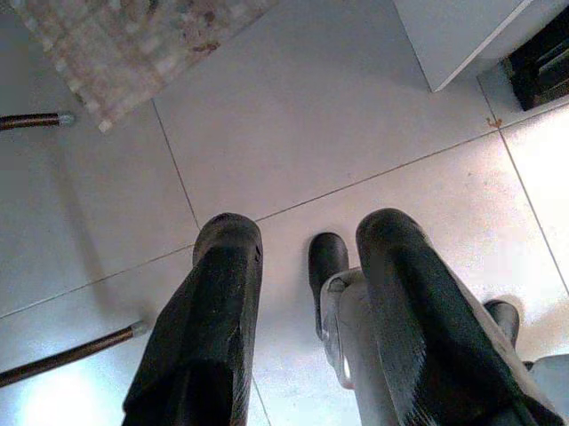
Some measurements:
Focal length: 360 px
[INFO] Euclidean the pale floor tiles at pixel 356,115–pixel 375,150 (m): 0.07
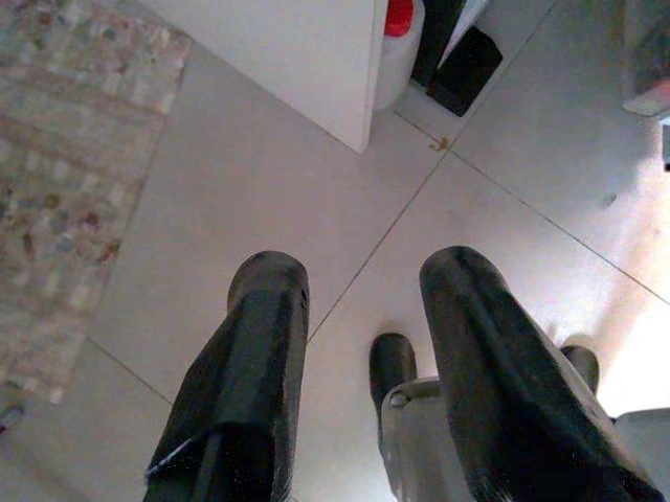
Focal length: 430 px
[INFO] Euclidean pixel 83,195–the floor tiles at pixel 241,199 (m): 0.25
